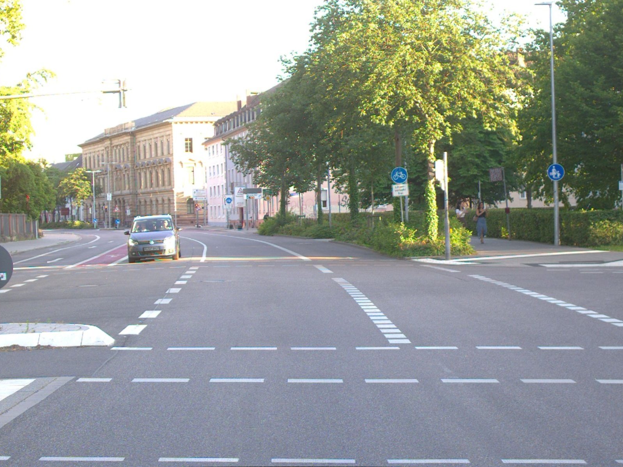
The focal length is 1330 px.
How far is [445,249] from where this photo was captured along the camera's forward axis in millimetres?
43638

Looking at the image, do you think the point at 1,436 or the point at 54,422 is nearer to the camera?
the point at 1,436

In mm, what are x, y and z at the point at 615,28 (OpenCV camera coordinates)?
(11986, -8036, 52738)

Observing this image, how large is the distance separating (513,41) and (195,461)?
35.2 meters

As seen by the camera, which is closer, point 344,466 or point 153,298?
point 344,466

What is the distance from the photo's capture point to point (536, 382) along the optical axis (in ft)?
39.8

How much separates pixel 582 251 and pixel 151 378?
31.8m

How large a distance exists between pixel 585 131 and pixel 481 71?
26.4 ft

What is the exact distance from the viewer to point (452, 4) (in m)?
43.6

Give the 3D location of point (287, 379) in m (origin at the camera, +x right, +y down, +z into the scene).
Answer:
(-0.22, 1.34, 12.40)

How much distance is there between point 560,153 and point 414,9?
12.2 m

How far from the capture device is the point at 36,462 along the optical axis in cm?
812

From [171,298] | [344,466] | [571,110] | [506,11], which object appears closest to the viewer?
[344,466]

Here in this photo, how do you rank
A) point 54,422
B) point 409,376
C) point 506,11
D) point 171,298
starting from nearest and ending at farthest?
point 54,422
point 409,376
point 171,298
point 506,11

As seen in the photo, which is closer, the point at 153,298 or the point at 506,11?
the point at 153,298

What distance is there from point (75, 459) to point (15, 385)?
3823 mm

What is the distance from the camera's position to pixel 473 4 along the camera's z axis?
141 feet

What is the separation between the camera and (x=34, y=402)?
35.5ft

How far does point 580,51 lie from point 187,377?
145 ft

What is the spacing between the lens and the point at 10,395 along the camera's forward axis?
439 inches

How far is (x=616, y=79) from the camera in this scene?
47256mm

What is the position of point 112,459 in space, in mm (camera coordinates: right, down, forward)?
(-1234, 1393, 8277)

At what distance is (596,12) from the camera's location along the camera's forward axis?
180ft
